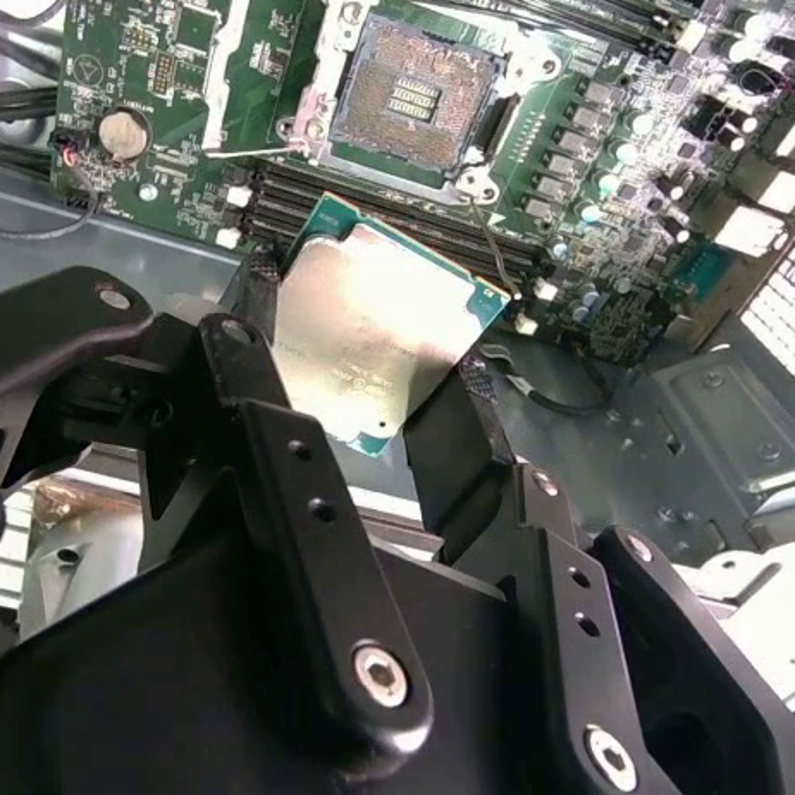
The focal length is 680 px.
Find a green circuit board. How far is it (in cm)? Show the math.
Pixel: (570, 148)
Opposite edges: (57, 166), (737, 166)
Size in pixels = 737 - 57 = 680 px
Real size ≈ 29.8 cm
Depth = focal length * real size / size in pixels = 680 * 29.8 / 680 = 29.8 cm
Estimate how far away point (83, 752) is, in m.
0.053
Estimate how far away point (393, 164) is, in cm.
29.7
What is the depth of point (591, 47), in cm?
26.8
